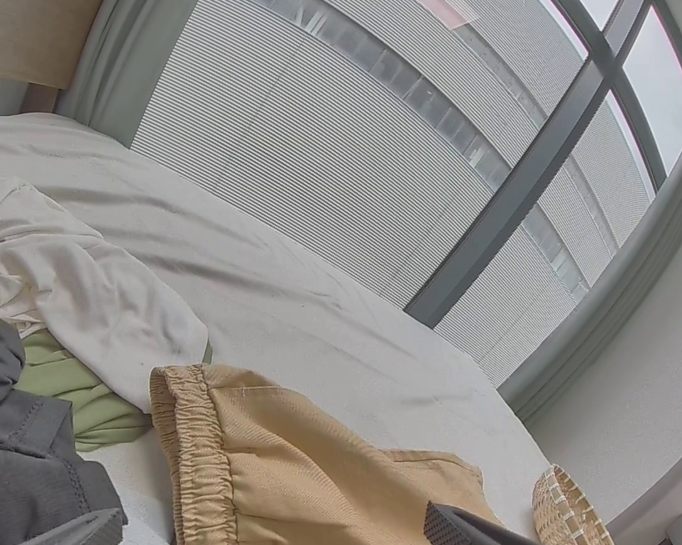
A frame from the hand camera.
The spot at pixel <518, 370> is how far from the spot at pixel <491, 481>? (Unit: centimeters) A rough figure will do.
about 134 centimeters
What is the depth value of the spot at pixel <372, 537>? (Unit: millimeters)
about 155 millimeters
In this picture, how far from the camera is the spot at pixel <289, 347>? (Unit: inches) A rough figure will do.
about 16 inches
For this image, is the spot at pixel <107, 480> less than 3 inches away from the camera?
no
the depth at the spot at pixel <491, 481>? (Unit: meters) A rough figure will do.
about 0.47 meters
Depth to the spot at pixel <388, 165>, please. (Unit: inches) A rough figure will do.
about 49 inches
